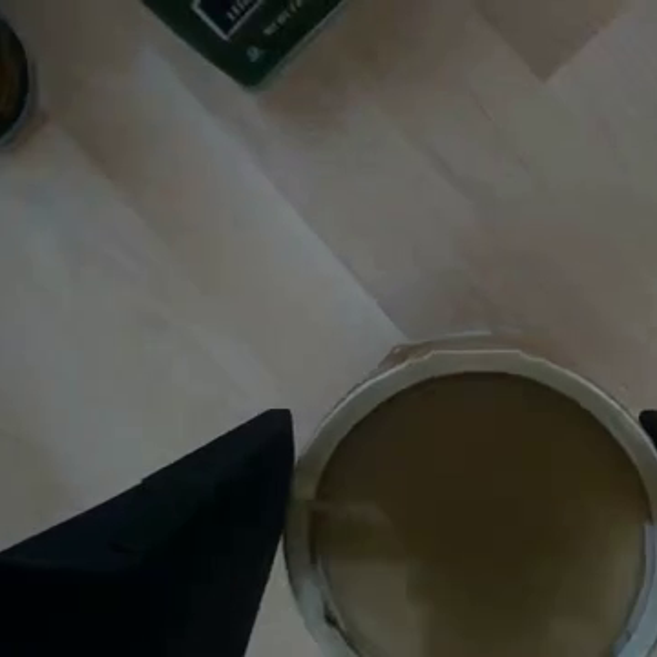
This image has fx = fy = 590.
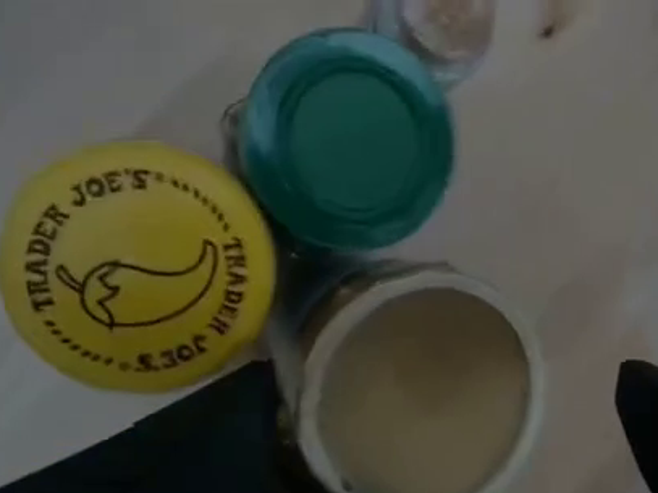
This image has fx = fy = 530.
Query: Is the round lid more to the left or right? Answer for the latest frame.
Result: left
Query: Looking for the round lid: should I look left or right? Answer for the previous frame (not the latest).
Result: right
